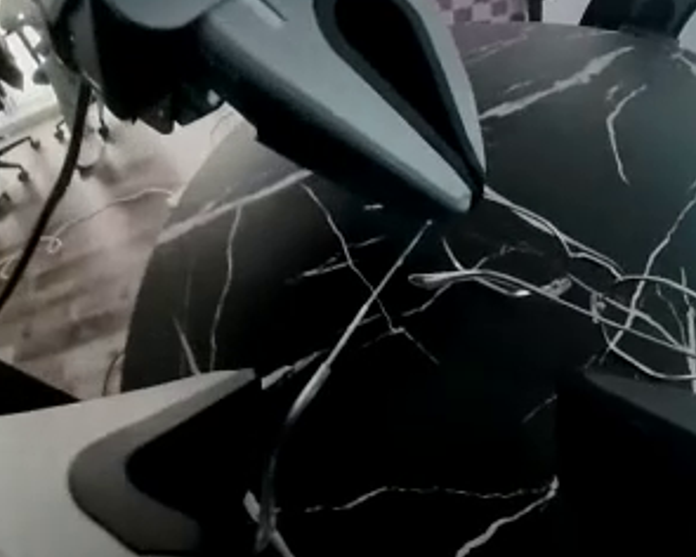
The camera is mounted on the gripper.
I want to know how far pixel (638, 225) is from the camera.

It's roughly 6.4 inches from the lens.

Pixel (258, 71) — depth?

3.7 inches, roughly.

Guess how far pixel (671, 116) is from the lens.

Depth: 8.8 inches.

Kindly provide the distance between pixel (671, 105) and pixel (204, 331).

Estimated: 17.1 inches.

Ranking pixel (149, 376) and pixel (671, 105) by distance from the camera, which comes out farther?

The more distant is pixel (671, 105).

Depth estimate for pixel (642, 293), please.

That's 5.5 inches.

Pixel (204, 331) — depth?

Around 6.6 inches.

